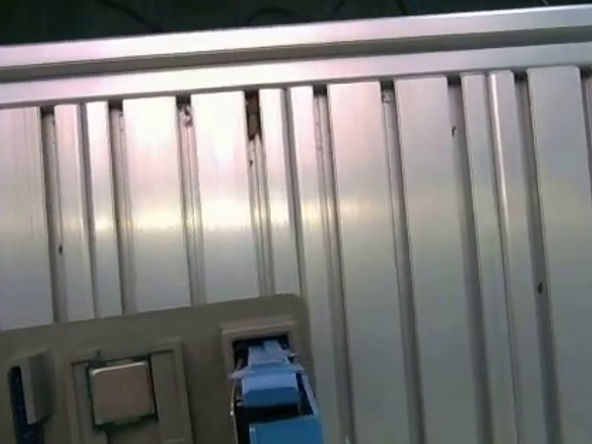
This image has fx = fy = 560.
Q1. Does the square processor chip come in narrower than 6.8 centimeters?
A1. Yes

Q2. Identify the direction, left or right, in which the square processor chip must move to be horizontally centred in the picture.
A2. Right

